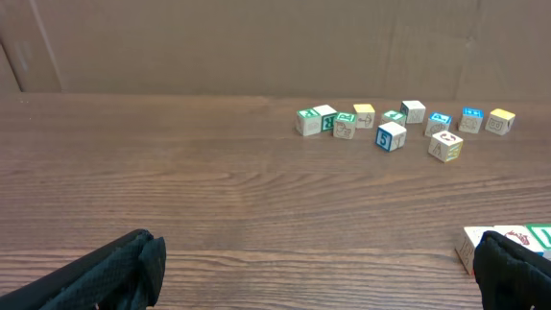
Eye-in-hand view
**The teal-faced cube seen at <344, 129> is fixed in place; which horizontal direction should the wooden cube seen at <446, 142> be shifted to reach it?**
left

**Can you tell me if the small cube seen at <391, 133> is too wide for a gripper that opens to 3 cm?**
yes

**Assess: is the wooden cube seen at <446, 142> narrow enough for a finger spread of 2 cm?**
no

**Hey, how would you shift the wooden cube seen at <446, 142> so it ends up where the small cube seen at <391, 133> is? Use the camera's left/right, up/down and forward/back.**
7 cm left / 1 cm up / 2 cm forward

